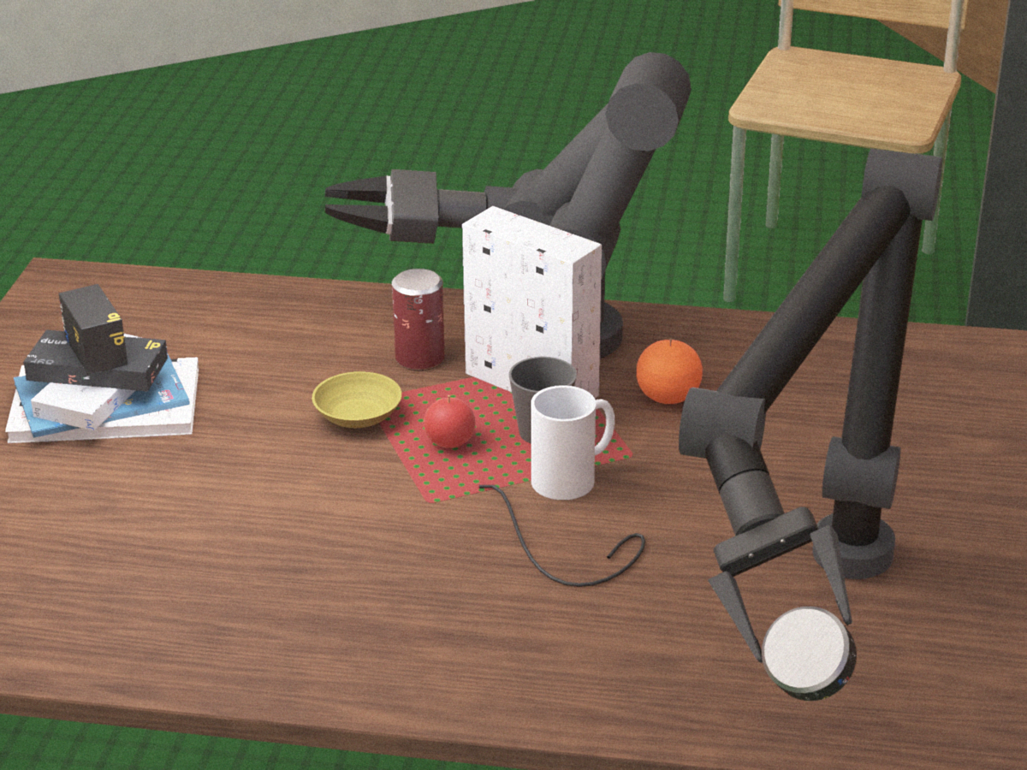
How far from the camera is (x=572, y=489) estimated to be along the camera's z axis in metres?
2.374

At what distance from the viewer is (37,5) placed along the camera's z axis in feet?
17.777

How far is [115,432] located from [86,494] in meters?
0.123

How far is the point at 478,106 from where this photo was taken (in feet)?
17.740

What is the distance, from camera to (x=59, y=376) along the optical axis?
2501 millimetres

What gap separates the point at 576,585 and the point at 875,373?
408 mm

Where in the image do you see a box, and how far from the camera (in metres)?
[93, 328], 2.442 metres

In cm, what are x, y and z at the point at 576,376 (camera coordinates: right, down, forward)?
(7.9, -1.0, 251.0)

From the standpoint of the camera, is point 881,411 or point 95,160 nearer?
point 881,411

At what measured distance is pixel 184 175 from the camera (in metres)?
5.062

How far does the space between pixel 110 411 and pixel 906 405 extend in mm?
1011

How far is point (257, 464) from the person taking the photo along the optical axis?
8.032ft

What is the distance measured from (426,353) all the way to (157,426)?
0.364m

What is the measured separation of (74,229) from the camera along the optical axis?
189.71 inches

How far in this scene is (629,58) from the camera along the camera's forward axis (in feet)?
18.626

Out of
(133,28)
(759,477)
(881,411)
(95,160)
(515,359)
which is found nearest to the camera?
(759,477)

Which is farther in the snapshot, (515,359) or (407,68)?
(407,68)

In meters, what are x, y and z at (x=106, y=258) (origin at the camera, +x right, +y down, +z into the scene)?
(-0.961, -0.298, 4.694)
